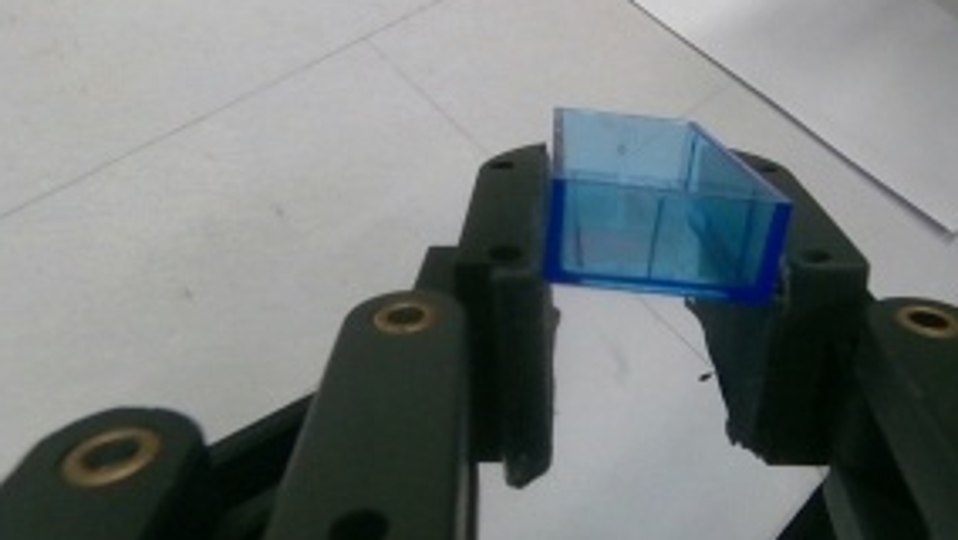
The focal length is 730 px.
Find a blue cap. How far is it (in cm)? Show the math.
Location: (666, 207)
Edges: (552, 194), (787, 220)
Span in pixels = √((787 − 552)² + (220 − 194)²) = 236 px
Actual span ≈ 3.0 cm
Distance from the camera = focal length × actual span / span in pixels = 730 × 3.0 / 236 = 9.3 cm
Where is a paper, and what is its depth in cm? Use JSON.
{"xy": [848, 55], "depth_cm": 27.9}
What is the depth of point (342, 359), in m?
0.07
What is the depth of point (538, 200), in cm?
10.0
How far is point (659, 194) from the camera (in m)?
0.09
